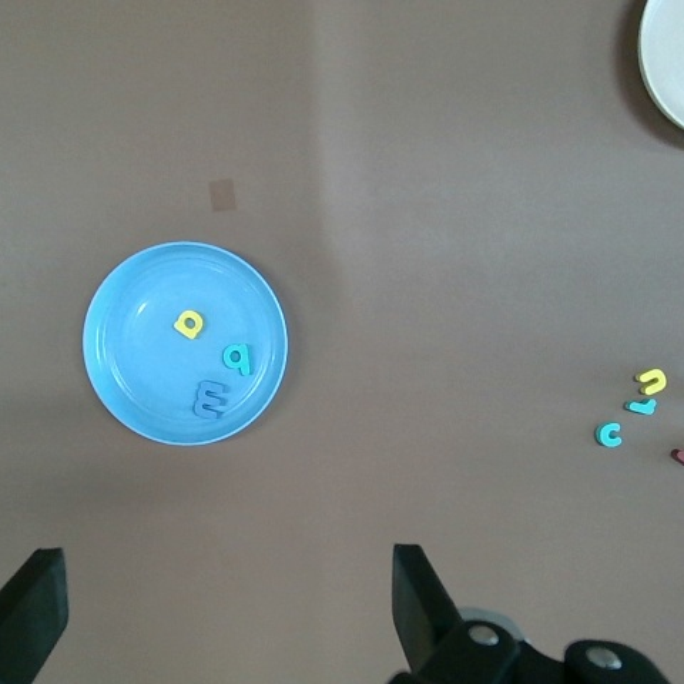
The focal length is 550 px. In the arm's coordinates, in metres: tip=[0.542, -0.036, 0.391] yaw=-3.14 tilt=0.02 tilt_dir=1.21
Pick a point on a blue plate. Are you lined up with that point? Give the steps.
Blue plate: at (184, 341)
Spot straight below the gripper: (259, 369)
Gap right in the picture: about -0.074 m
Gap up in the picture: about 0.029 m
Picture right, in the arm's axes = (cos(yaw), sin(yaw)) = (cos(-3.14), sin(-3.14)) = (-1.000, -0.002)
Picture up, in the arm's axes = (-sin(yaw), cos(yaw)) = (0.002, -1.000)
Move = gap right * picture right + gap up * picture up = -0.074 * (-1.000, -0.002) + 0.029 * (0.002, -1.000) = (0.074, -0.029) m
Target = tip + move = (0.542, -0.036) + (0.074, -0.029) = (0.616, -0.065) m
Length of the move = sqrt(0.074^2 + (-0.029)^2) = 0.079 m
Lined up (within 0.02 m)? 0.079 >= 0.02, so no
